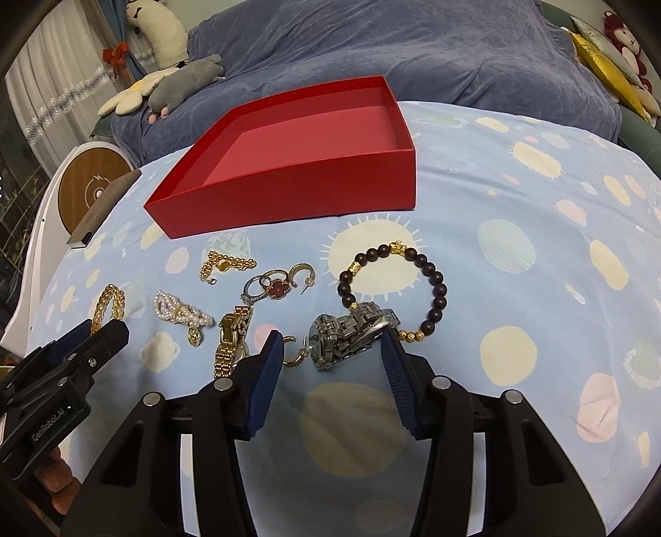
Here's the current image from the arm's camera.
Query: Is the spot at (503, 146) nearer the camera than the spot at (536, 309), or is it the reverse? Tell me briefly.
Result: Should be the spot at (536, 309).
Query: How far away does the spot at (486, 229) sit from the point where this was shot? Round it. Tell me briefly.
Result: Close to 15 cm.
Query: Work out how far the spot at (453, 289) is from the camera's viewpoint. Round it. Tell me briefly.
Result: Roughly 14 cm from the viewpoint.
Query: Which lies at a shorter distance from the camera: the spot at (221, 389) or the spot at (129, 353)? Tell me briefly.
Result: That's the spot at (221, 389).
Query: How far does the camera sit from the spot at (371, 315)? Round it. Tell me briefly.
Result: 12 cm from the camera.
